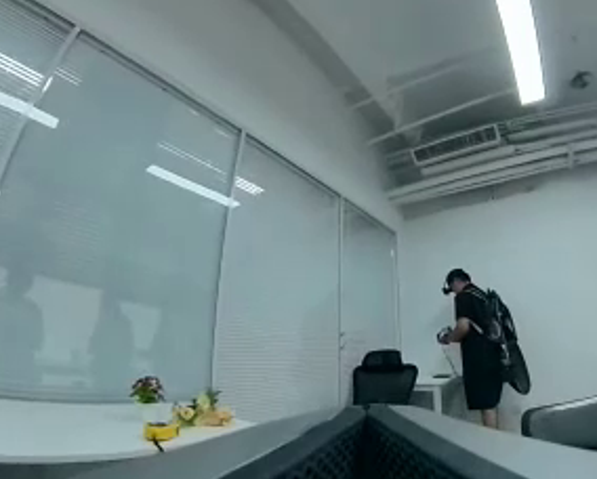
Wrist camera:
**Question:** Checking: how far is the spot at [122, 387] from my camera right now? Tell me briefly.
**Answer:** Roughly 4.0 feet.

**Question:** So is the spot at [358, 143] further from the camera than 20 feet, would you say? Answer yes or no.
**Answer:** No

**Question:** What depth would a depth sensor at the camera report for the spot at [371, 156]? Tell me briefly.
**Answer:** Approximately 10.6 feet.

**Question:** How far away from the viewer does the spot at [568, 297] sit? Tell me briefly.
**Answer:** About 7.1 feet.

